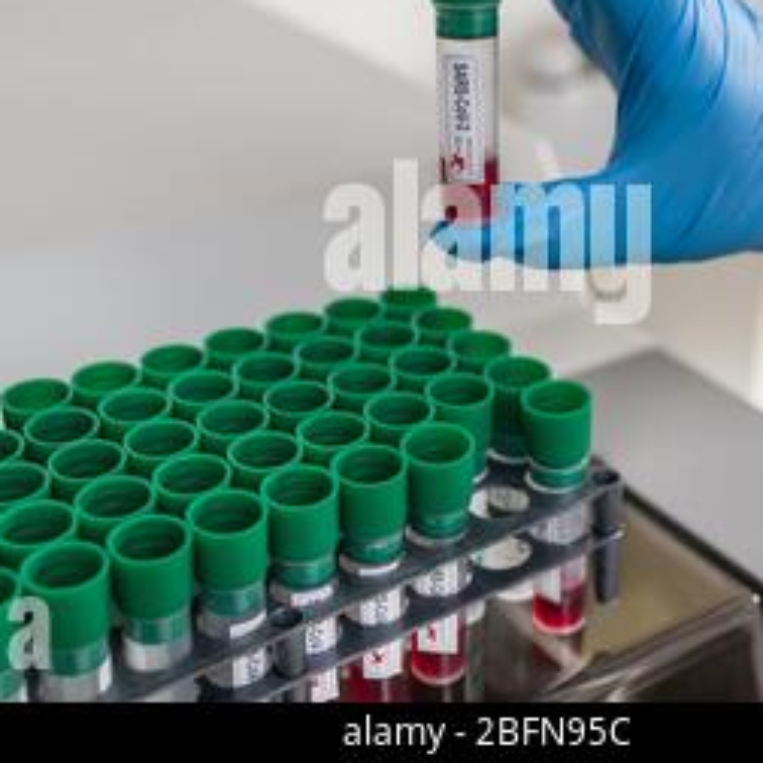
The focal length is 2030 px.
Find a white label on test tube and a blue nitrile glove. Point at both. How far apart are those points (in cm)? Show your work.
White label on test tube: pixel (467, 107), depth ≈ 50.7 cm
Blue nitrile glove: pixel (658, 59), depth ≈ 52.9 cm
Gap across the image ≈ 5.1 cm
Depth gap = 52.9 − 50.7 = 2.2 cm
Total distance = √(gap across the image² + depth gap²) = √(5.1² + 2.2²) = 5.6 cm
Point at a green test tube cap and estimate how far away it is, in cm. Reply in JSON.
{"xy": [71, 604], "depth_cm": 43.2}
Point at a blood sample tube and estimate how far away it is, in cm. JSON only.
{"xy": [467, 68], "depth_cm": 50.1}
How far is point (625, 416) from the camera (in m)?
0.58
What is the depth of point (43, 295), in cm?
55.0
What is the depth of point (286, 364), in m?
0.53
